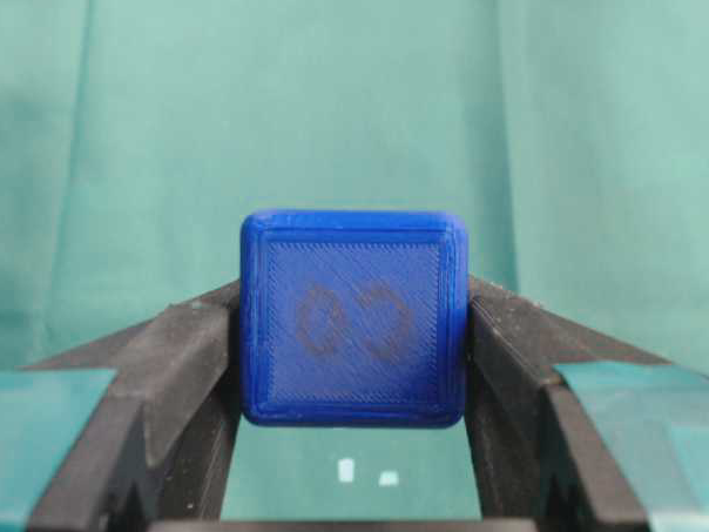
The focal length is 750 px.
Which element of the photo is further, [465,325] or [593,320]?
[593,320]

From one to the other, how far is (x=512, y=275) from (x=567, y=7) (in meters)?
0.166

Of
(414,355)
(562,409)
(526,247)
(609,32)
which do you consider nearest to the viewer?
(562,409)

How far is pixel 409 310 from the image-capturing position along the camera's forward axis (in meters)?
0.138

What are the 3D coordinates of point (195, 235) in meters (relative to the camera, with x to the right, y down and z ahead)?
(-0.083, -0.016, 0.389)

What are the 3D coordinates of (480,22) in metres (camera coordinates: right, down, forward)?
(0.072, -0.138, 0.426)

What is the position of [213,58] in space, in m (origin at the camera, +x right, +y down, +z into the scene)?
(-0.080, -0.117, 0.420)

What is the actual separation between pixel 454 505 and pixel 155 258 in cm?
19.2

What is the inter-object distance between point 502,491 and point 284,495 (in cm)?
23.8

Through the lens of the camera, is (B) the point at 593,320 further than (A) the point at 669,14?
No

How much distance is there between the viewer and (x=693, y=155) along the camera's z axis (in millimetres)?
402

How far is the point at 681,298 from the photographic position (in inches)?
14.86

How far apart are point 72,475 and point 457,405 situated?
7.3cm

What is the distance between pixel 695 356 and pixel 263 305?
11.69 inches

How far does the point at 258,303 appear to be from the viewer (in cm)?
13.8

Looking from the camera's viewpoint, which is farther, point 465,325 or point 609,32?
point 609,32

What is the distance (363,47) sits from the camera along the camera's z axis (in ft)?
1.382

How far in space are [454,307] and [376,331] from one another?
0.015 meters

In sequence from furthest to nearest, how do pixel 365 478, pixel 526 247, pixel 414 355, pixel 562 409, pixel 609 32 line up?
pixel 609 32, pixel 526 247, pixel 365 478, pixel 414 355, pixel 562 409

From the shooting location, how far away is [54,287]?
37.9 cm

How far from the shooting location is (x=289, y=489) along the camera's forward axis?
349 millimetres

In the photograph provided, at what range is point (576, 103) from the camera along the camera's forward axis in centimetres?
41.1

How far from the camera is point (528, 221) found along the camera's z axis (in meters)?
0.390
